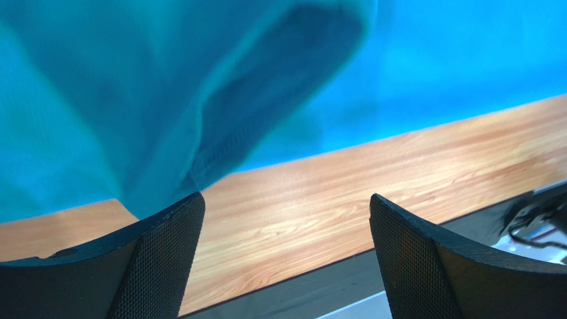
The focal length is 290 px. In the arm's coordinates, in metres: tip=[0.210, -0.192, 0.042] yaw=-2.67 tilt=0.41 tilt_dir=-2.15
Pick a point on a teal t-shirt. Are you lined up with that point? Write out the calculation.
Teal t-shirt: pixel (100, 99)
Where the gripper would land: (266, 158)
Gap right in the image ≈ -0.072 m
Gap up in the image ≈ 0.052 m
Image right, in the arm's axes = (cos(yaw), sin(yaw)) = (cos(-2.67), sin(-2.67)) = (-0.891, -0.454)
Image up, in the arm's axes = (-sin(yaw), cos(yaw)) = (0.454, -0.891)
Move = gap right × image right + gap up × image up = -0.072 × (-0.891, -0.454) + 0.052 × (0.454, -0.891) = (0.088, -0.014) m
Target = tip + move = (0.210, -0.192) + (0.088, -0.014) = (0.298, -0.206) m
Distance to move = √(0.088² + (-0.014)²) = 0.089 m
Lined up (within 0.02 m)? 0.089 ≥ 0.02, so no
